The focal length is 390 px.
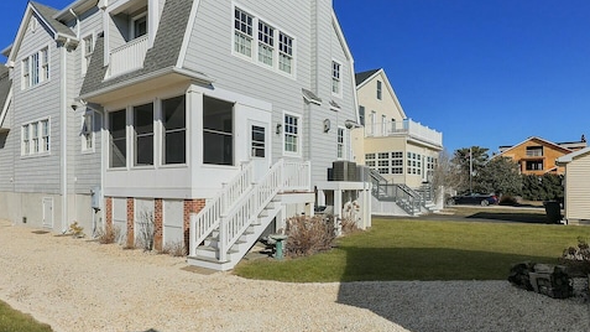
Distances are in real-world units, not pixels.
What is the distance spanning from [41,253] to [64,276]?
3.72 m

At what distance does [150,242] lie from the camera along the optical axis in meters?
12.3

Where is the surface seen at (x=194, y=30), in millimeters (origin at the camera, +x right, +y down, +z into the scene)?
(-2879, -3908, 11165)

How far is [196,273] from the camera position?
9.29 m

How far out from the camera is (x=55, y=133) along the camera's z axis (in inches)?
655

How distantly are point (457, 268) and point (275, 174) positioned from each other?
5.82 metres

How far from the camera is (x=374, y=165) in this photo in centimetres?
3036

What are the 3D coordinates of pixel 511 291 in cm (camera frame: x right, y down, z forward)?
(418, 242, 739)

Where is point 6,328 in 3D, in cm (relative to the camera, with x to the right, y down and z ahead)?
(-399, 225, 549)

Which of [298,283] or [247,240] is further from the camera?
[247,240]

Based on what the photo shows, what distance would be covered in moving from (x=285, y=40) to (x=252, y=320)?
11460 millimetres

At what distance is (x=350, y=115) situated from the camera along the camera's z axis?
19420 millimetres

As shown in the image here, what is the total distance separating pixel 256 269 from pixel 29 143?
50.2 feet

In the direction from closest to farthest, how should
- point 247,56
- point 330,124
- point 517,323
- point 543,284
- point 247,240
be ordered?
point 517,323 < point 543,284 < point 247,240 < point 247,56 < point 330,124

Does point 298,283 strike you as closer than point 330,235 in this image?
Yes

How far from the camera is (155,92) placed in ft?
40.0

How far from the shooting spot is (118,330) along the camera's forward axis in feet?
18.9

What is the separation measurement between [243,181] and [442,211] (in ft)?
70.9

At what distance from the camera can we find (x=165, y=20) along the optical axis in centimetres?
1192

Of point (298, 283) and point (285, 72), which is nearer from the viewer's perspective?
point (298, 283)

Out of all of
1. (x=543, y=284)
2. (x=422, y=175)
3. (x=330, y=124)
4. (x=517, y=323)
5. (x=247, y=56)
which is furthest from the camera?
(x=422, y=175)

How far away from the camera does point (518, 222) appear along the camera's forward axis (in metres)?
20.5

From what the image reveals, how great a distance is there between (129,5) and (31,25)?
28.3ft
